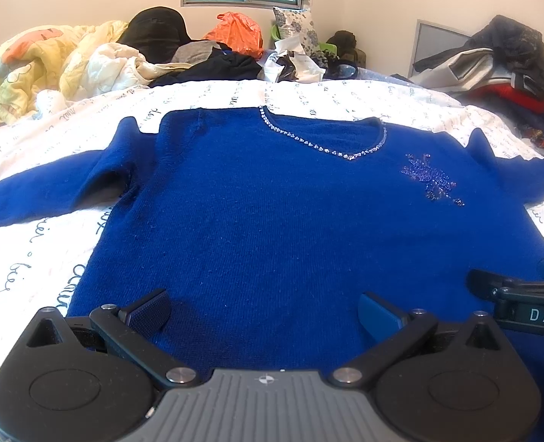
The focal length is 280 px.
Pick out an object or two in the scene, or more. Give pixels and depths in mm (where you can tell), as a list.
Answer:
- rhinestone neckline (325,150): 304 mm
- royal-blue knit sweater (269,215): 204 mm
- crumpled yellow quilt (41,63)
- orange bag (237,32): 1246 mm

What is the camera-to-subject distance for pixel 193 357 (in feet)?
0.385

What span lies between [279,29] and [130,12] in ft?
4.030

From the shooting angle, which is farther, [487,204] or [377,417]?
[487,204]

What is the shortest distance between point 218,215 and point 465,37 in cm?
237.0

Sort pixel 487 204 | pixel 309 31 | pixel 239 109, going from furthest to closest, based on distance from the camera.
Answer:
pixel 309 31 > pixel 239 109 > pixel 487 204

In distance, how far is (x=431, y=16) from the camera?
160.4 centimetres

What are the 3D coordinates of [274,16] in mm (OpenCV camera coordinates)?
(30, -1778, 2006)

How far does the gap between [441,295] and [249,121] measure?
12.14 inches

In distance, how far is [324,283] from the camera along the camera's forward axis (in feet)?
0.517

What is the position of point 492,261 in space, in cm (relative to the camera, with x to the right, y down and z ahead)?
(17.6, 3.1, 17.4)

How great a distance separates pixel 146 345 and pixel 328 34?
10.046ft

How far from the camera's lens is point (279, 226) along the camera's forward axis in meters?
0.195

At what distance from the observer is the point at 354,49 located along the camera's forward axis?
230.7 cm

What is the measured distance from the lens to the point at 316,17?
7.233 feet

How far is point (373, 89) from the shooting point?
64.8 centimetres

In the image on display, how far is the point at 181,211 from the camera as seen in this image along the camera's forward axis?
0.200m

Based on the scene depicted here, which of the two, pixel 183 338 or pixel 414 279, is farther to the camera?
pixel 414 279
